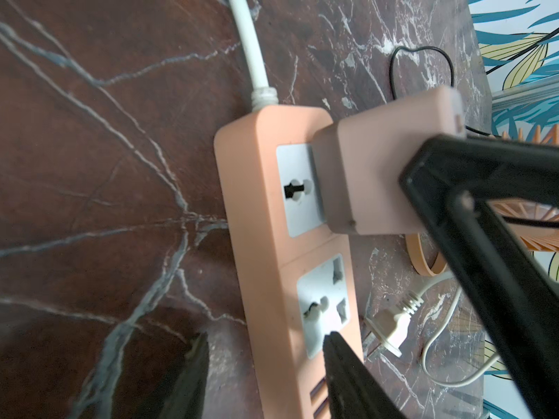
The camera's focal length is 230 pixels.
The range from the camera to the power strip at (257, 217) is 9.1 cm.
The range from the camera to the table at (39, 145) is 6.4 cm.
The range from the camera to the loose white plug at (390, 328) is 17.2 cm.
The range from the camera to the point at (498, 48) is 57.0 cm.
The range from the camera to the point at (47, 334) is 6.5 cm.
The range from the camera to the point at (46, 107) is 6.6 cm.
